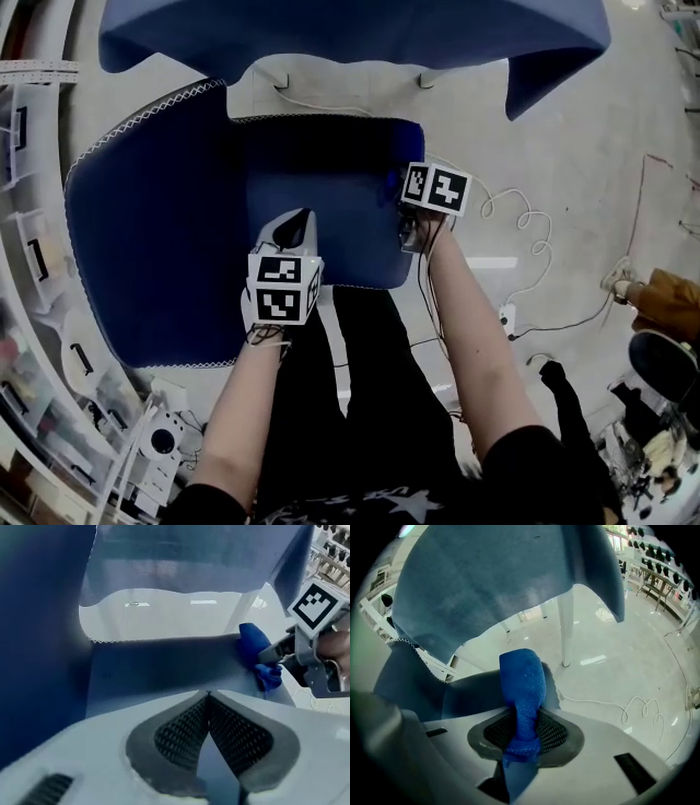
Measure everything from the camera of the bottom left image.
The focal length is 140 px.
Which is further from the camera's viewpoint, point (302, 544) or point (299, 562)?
point (299, 562)

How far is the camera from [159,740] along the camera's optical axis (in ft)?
0.24

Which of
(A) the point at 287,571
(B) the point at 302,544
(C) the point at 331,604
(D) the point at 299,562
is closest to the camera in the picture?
(C) the point at 331,604

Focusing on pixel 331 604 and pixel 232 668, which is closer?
pixel 331 604

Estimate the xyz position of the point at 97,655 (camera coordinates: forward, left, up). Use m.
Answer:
(0.273, 0.148, 0.013)

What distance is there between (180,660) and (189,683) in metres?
0.05

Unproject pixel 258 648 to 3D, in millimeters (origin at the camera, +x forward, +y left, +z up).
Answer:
(261, -168, 27)

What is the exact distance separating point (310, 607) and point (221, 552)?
237mm

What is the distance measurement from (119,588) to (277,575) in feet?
1.61

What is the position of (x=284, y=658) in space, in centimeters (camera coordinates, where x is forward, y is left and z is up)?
(19.5, -17.4, 0.0)

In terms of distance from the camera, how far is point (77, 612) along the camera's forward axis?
206 millimetres

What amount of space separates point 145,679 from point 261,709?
21.0 cm

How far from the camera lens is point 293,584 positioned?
1.002 feet

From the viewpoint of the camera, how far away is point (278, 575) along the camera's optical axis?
0.33 metres

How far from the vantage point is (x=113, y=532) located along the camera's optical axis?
0.20 meters

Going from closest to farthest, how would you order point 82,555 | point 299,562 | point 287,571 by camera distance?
point 82,555 < point 299,562 < point 287,571

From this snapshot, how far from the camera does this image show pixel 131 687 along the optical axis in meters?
0.25

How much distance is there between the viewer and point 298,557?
240 millimetres

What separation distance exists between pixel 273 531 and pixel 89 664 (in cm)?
49.4

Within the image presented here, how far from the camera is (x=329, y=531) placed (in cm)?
100.7

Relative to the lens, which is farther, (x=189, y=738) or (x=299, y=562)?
(x=299, y=562)

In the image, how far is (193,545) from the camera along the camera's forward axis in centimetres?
22.9

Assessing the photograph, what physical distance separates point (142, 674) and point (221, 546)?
1.036ft
